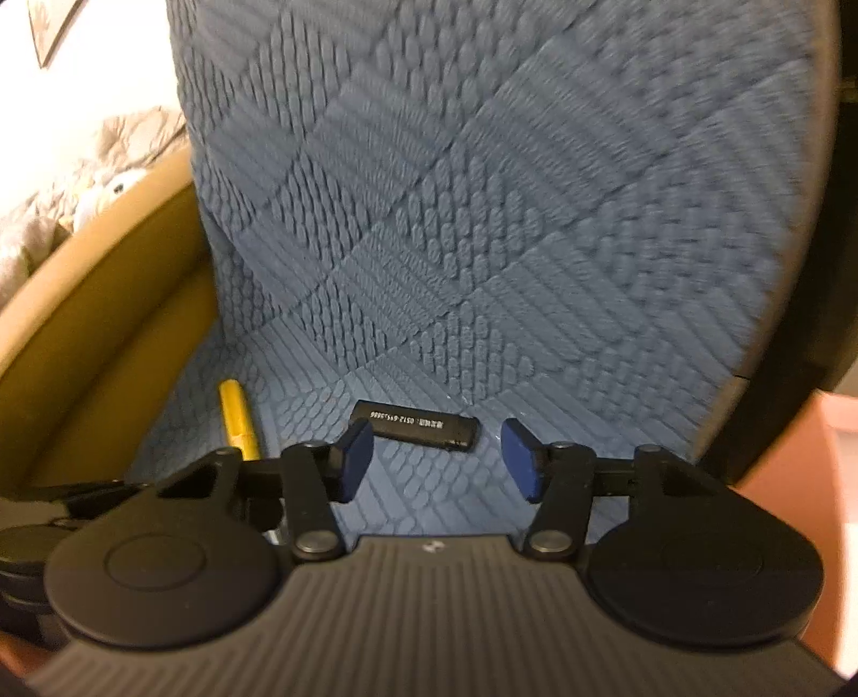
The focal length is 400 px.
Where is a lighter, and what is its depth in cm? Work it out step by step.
Position in the image: (415, 425)
Edge pixels: (412, 443), (418, 409)
Size in the image = sqrt((418 - 412)**2 + (443 - 409)**2) = 35 px
Real size ~ 2.1 cm
Depth = focal length * real size / size in the image = 400 * 2.1 / 35 = 24.0 cm
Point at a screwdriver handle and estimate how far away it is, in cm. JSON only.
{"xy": [235, 419], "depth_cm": 24.7}
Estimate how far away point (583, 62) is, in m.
0.11
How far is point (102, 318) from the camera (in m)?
0.21
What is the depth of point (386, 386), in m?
0.25
